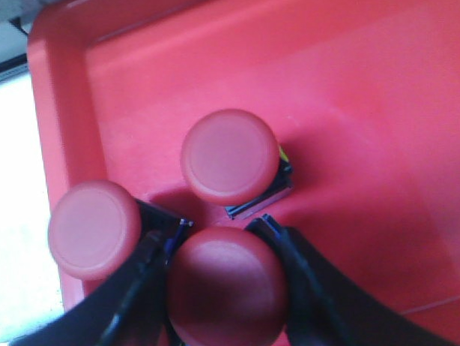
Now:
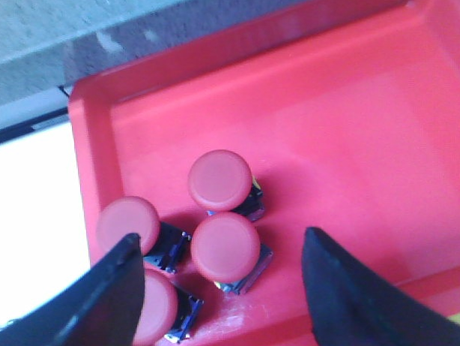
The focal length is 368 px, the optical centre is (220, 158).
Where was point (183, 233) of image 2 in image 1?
[182, 221]
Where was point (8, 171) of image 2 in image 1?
out of view
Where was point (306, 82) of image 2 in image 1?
[349, 6]
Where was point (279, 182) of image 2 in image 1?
[310, 148]
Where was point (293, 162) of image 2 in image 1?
[330, 120]
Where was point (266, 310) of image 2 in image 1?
hidden
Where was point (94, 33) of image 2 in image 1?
out of view
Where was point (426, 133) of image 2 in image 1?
out of view
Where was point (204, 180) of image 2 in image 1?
[205, 157]
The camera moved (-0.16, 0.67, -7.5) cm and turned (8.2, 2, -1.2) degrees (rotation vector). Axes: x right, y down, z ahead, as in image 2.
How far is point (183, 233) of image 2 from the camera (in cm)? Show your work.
Same point in image 1: (182, 221)
Lens distortion: small
With the camera's turn undone = (182, 221) rotated by (-8.2, -2, 1.2) degrees = (165, 276)
Shift in y = 276 - 233 = 43 px
Pixels from centre = 276 - 158 = 118 px
Depth = (focal length * move down - pixels from centre * move ahead) / shift = (368 * 0.67 - 118 * (-7.5)) / 43 = (246.56 - (-885)) / 43 = 1131.56 / 43 = 26.3 cm
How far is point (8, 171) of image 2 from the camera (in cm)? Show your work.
Same point in image 1: out of view, so can't triangulate
Estimated depth: about 33.7 cm
